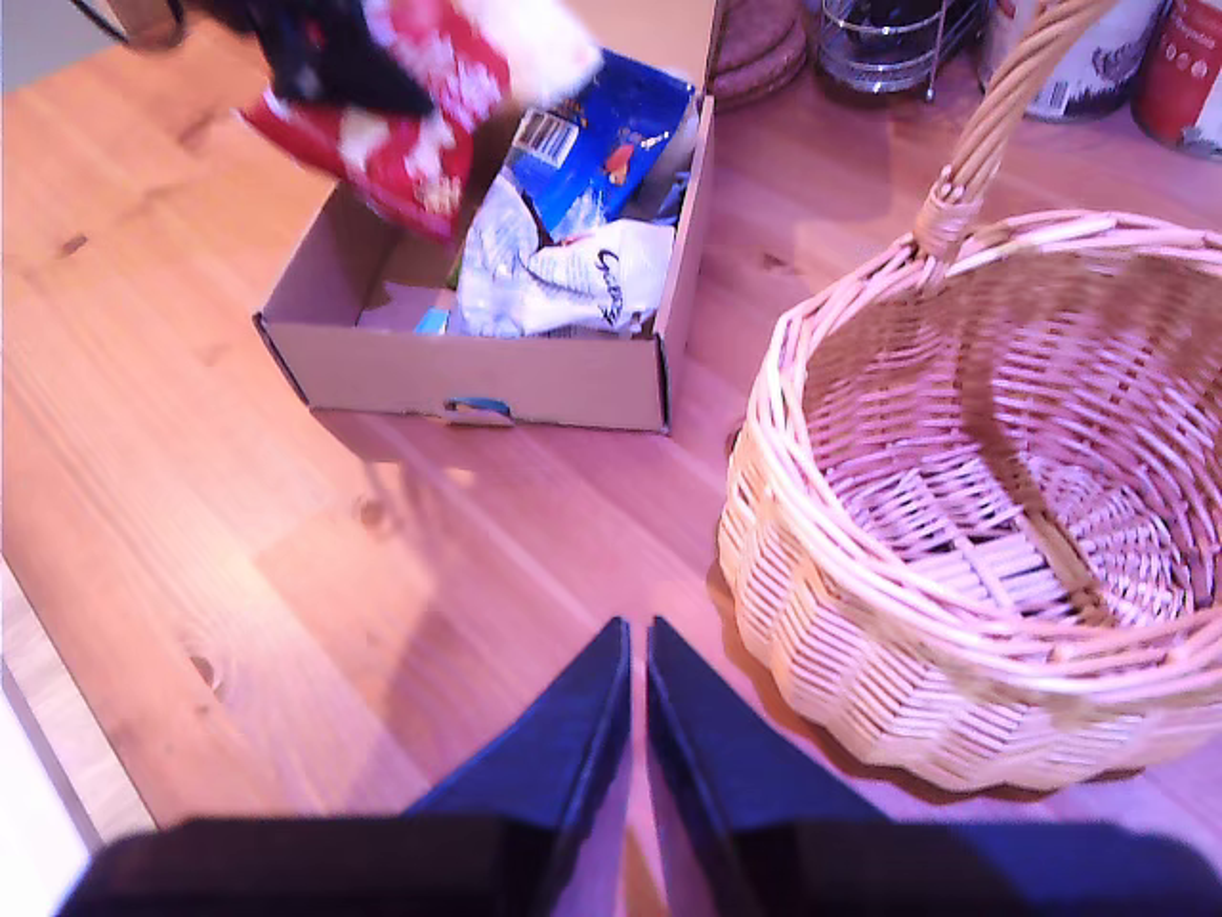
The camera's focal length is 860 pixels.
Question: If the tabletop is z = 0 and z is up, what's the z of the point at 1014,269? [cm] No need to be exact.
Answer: 10

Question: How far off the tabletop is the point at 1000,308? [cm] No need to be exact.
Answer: 8

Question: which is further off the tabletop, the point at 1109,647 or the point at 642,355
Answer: point at 1109,647

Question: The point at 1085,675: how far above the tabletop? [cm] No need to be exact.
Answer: 12

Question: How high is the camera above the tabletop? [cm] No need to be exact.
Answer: 33

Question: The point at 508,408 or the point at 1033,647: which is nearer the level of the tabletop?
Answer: point at 508,408

